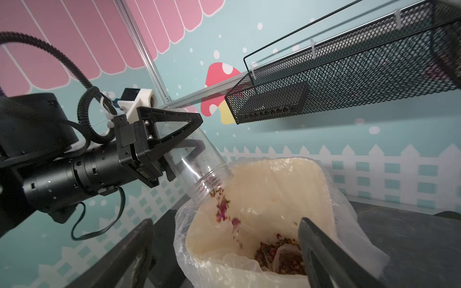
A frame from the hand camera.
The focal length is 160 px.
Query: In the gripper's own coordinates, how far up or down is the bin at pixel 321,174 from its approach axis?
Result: Down 7.6cm.
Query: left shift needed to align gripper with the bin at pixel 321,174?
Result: No.
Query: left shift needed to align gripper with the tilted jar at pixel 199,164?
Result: Yes.
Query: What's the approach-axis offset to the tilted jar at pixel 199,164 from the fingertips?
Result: 11.1cm.
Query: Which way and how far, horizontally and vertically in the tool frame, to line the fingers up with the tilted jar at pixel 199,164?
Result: Left 3.7cm; down 3.3cm.
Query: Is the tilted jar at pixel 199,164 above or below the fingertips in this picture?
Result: Above.
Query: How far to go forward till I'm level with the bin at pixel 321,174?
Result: 14.9cm.
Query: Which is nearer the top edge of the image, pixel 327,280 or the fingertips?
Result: The fingertips.
